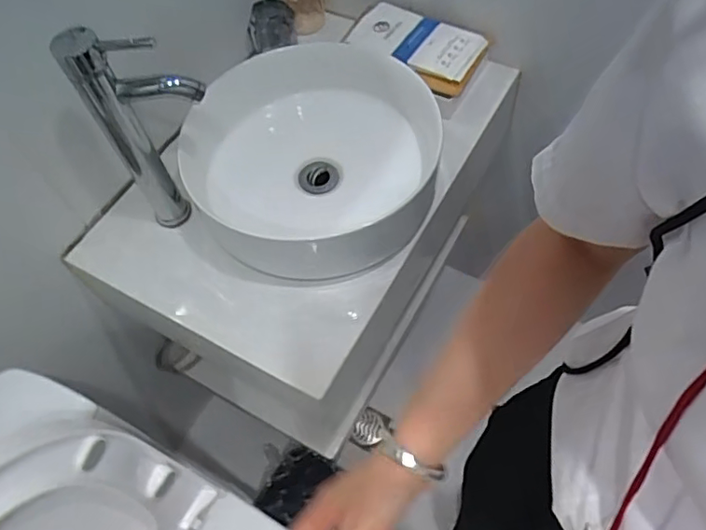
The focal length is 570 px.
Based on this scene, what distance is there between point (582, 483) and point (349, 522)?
17.3 cm

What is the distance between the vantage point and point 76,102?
2.391 ft

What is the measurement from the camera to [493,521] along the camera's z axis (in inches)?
30.00

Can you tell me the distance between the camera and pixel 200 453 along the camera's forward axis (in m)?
1.343

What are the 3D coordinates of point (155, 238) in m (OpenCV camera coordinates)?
(-0.291, -0.039, 0.846)

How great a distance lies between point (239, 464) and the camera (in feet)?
4.357

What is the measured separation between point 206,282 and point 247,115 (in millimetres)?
257

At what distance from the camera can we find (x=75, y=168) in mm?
786

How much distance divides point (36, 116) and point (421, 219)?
1.624 feet

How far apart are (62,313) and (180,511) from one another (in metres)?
0.359

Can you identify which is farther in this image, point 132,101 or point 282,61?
point 282,61

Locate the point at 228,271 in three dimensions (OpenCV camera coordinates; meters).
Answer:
(-0.173, 0.010, 0.794)

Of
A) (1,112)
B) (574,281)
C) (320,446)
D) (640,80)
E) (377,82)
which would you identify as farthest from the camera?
(320,446)

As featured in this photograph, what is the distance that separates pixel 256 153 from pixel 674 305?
0.711 m

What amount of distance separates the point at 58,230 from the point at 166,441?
696 millimetres

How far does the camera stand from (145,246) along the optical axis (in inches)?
33.00

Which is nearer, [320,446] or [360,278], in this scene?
[360,278]

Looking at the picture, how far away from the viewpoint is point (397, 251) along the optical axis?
780 mm

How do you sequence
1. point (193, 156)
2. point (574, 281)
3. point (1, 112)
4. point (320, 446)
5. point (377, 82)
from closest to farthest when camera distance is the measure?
point (574, 281) → point (1, 112) → point (193, 156) → point (377, 82) → point (320, 446)

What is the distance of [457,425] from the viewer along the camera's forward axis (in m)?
0.415

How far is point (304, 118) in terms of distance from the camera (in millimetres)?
867

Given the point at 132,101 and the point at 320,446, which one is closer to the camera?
the point at 132,101

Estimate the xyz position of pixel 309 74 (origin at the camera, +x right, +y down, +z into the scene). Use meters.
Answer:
(-0.065, -0.283, 0.849)
